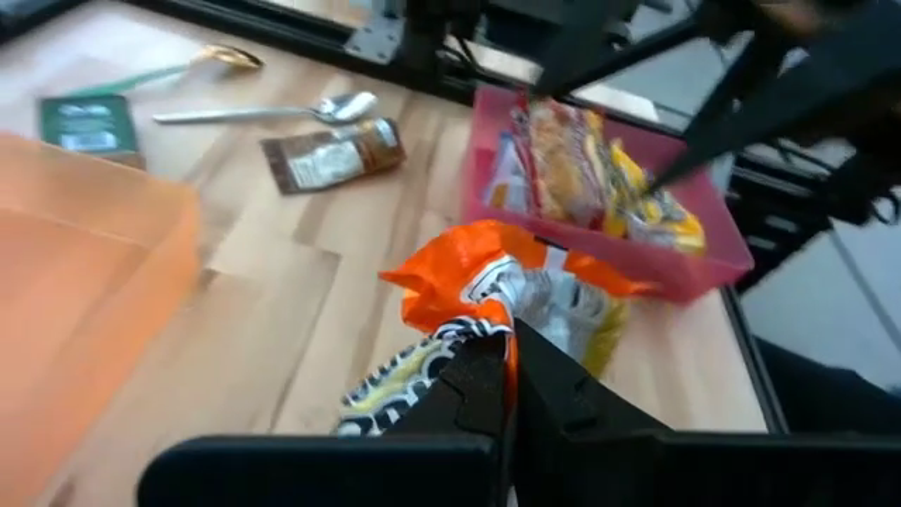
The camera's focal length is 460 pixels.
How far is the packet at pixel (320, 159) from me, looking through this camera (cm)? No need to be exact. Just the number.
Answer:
42
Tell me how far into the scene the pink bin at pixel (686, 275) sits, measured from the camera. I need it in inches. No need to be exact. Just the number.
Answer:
15
